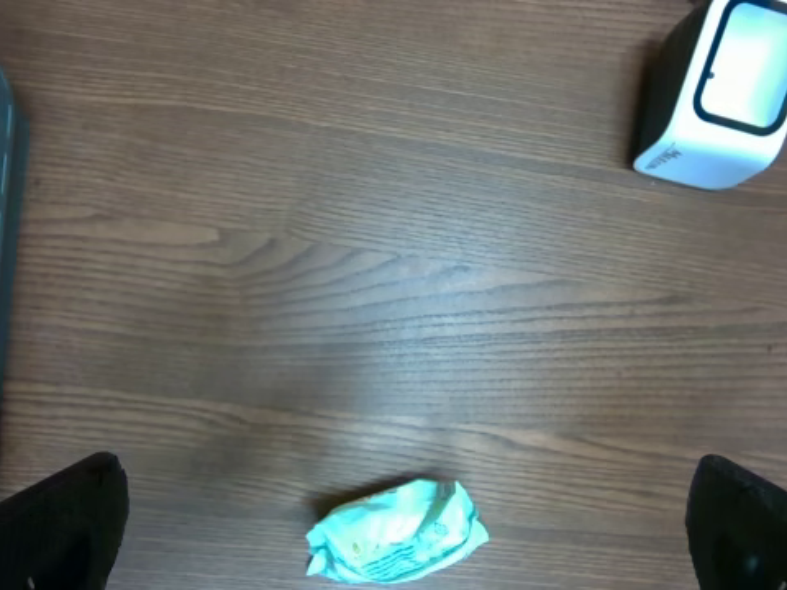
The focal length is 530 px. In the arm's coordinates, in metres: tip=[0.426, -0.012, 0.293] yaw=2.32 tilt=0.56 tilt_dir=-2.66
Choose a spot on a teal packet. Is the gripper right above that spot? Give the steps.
Teal packet: at (394, 535)
Going straight down, the gripper lands at: (332, 376)
Gap right in the picture ~ 0.040 m
Gap up in the picture ~ -0.100 m
Picture right, in the arm's axes = (cos(yaw), sin(yaw)) = (cos(2.32), sin(2.32)) = (-0.681, 0.732)
Picture up, in the arm's axes = (-sin(yaw), cos(yaw)) = (-0.732, -0.681)
Move = gap right * picture right + gap up * picture up = 0.040 * (-0.681, 0.732) + (-0.100) * (-0.732, -0.681) = (0.046, 0.097) m
New position = tip + move = (0.426, -0.012) + (0.046, 0.097) = (0.472, 0.085) m
Length of the move = sqrt(0.046**2 + 0.097**2) = 0.107 m
Lined up (within 0.02 m)? 0.107 >= 0.02, so no
